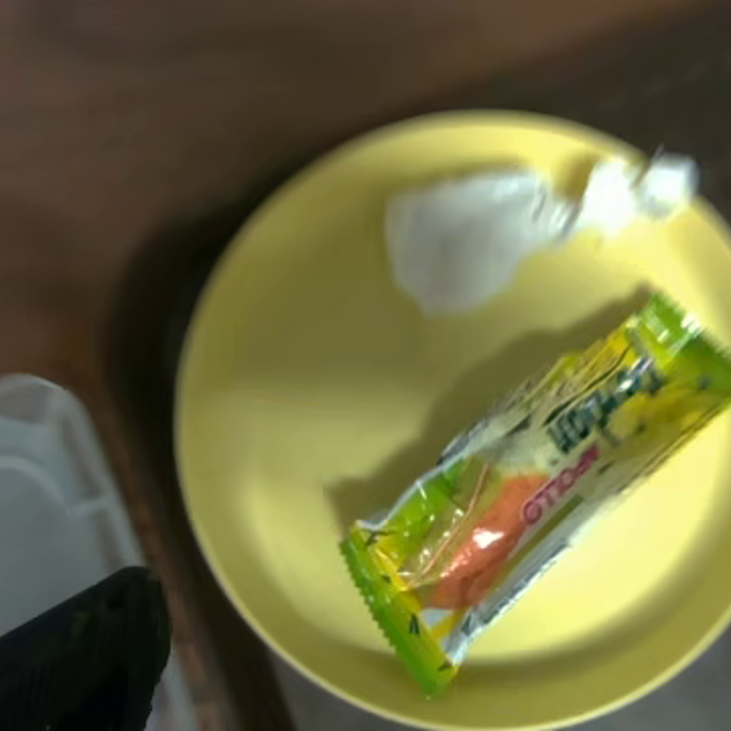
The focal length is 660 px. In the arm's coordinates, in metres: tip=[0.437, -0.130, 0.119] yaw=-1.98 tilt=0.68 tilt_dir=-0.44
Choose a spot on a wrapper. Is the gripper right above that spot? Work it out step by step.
Wrapper: pixel (445, 559)
Where the gripper would land: (443, 557)
Gap right in the image ≈ 0.000 m
Gap up in the image ≈ -0.001 m
Image right, in the arm's axes = (cos(yaw), sin(yaw)) = (cos(-1.98), sin(-1.98)) = (-0.398, -0.917)
Image up, in the arm's axes = (-sin(yaw), cos(yaw)) = (0.917, -0.398)
Move = gap right × image right + gap up × image up = 0.000 × (-0.398, -0.917) + (-0.001) × (0.917, -0.398) = (-0.001, 0.000) m
Target = tip + move = (0.437, -0.130) + (-0.001, 0.000) = (0.436, -0.130) m
Length of the move = √((-0.001)² + 0.000²) = 0.001 m
Lined up (within 0.02 m)? 0.001 < 0.02, so yes
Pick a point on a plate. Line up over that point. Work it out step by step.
Plate: pixel (334, 384)
Where the gripper would land: (443, 557)
Gap right in the image ≈ -0.037 m
Gap up in the image ≈ 0.054 m
Image right, in the arm's axes = (cos(yaw), sin(yaw)) = (cos(-1.98), sin(-1.98)) = (-0.398, -0.917)
Image up, in the arm's axes = (-sin(yaw), cos(yaw)) = (0.917, -0.398)
Move = gap right × image right + gap up × image up = -0.037 × (-0.398, -0.917) + 0.054 × (0.917, -0.398) = (0.064, 0.012) m
Target = tip + move = (0.437, -0.130) + (0.064, 0.012) = (0.501, -0.118) m
Length of the move = √(0.064² + 0.012²) = 0.065 m
Lined up before moving (within 0.02 m)? 0.065 ≥ 0.02, so no
